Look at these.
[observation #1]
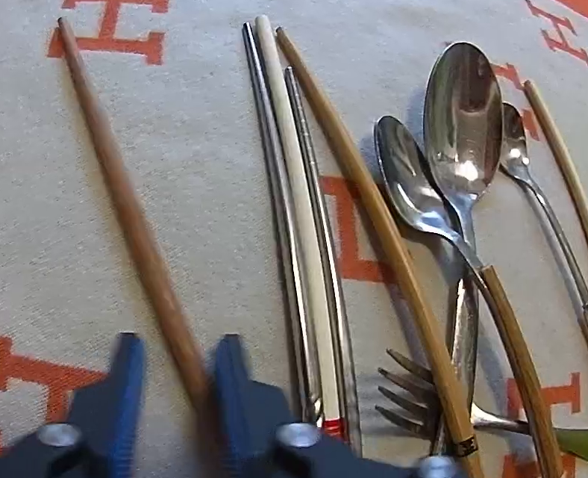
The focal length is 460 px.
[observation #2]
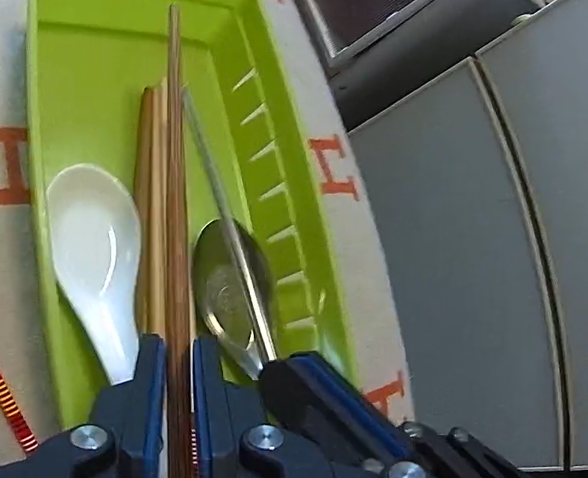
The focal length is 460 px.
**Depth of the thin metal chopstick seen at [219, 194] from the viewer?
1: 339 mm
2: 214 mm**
2

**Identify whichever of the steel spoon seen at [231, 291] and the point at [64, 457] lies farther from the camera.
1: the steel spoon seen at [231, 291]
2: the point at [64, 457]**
1

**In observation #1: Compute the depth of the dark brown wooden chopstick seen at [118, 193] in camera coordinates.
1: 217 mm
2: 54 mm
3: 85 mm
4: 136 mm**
4

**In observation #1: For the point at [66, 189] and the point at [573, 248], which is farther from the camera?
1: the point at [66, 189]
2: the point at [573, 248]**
2

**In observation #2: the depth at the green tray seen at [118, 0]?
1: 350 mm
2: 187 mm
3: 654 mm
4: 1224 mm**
2

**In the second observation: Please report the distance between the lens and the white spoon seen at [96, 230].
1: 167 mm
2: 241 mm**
1

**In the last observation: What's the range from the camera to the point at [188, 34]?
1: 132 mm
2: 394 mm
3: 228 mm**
3

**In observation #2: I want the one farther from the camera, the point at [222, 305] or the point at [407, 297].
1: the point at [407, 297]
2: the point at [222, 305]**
1

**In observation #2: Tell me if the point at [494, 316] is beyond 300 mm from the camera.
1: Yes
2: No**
1

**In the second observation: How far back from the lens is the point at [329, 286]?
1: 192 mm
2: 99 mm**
1

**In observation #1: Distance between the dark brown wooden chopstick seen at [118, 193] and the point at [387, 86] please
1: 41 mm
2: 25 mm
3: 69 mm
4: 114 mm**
4

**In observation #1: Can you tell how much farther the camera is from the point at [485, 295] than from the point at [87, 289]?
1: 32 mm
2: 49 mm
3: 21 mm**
3

